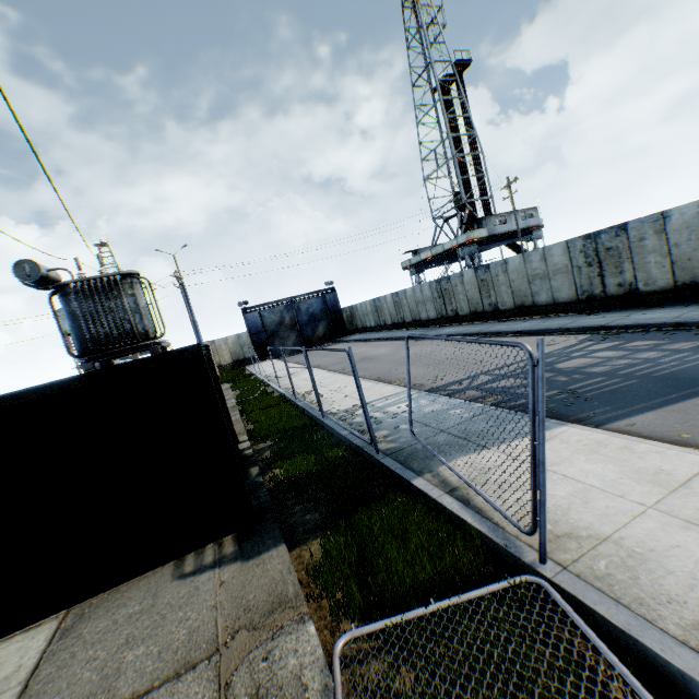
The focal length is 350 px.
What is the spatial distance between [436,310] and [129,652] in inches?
992

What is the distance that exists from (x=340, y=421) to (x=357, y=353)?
15.6 metres

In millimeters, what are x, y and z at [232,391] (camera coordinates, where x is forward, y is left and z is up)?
(21859, 7343, -2630)

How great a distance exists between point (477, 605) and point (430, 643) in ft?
1.91

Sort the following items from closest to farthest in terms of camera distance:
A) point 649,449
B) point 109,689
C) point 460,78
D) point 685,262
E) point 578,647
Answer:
1. point 578,647
2. point 109,689
3. point 649,449
4. point 685,262
5. point 460,78

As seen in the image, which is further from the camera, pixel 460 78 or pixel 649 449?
pixel 460 78

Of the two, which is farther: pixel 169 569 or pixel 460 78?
pixel 460 78

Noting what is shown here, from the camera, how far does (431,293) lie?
26344 mm

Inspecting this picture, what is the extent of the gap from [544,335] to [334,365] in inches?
470

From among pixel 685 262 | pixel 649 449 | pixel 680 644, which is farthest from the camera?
pixel 685 262

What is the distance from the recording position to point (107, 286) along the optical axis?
1255cm

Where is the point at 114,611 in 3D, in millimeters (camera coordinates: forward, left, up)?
(4441, 2991, -3324)

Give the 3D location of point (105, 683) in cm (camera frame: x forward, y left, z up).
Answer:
(343, 240, -328)

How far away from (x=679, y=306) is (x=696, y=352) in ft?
18.3

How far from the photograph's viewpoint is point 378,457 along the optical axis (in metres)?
6.82

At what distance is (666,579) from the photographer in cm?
297

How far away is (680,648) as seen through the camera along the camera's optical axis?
8.09 feet

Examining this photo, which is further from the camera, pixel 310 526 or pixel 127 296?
pixel 127 296

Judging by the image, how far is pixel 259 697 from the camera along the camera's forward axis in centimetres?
291

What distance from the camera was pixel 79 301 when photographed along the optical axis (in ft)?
41.7

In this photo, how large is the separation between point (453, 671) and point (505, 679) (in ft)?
1.36

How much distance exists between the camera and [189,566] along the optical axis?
4.95 meters

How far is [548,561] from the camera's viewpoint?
3453 mm
